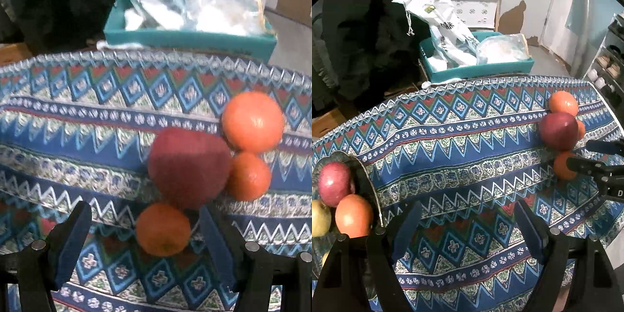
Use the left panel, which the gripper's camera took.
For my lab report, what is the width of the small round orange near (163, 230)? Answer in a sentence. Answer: From the image, the width of the small round orange near (163, 230) is estimated at 4.5 cm.
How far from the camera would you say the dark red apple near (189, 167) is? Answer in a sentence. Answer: From the viewpoint of this photo, the dark red apple near (189, 167) is 14.6 cm away.
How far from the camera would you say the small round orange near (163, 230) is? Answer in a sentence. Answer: The distance from the camera to the small round orange near (163, 230) is 14.8 cm.
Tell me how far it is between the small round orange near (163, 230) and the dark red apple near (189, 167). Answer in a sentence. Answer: The 3D distance between the small round orange near (163, 230) and the dark red apple near (189, 167) comes to 5.2 cm.
